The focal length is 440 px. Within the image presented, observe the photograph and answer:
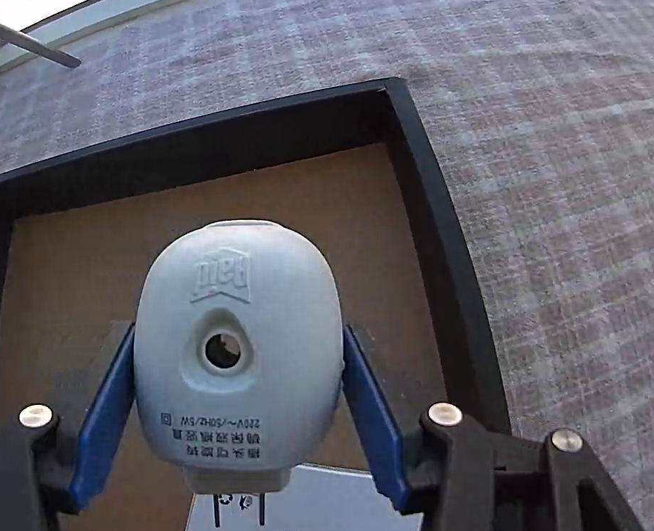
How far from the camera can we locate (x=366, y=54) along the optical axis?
1.085 ft

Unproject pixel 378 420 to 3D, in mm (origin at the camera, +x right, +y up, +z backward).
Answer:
(12, -32, -88)

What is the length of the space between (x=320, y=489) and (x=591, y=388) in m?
0.16

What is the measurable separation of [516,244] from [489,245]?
0.060ft

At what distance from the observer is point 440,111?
30.1cm

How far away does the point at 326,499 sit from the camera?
17.2 centimetres

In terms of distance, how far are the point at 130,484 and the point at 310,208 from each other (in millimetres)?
200

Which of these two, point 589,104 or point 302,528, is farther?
point 589,104

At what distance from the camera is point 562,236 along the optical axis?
0.832 ft

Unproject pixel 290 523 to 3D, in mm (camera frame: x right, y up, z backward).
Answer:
(-10, -113, -169)

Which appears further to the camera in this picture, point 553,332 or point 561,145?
point 561,145

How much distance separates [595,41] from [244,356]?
1.383 feet

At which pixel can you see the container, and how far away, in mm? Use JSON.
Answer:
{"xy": [423, 197], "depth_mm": 225}

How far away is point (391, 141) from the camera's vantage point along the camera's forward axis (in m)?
0.28

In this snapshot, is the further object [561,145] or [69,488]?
[561,145]

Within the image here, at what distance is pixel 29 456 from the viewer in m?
0.06

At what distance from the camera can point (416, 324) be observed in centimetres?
24.0

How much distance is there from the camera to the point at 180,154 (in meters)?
0.27
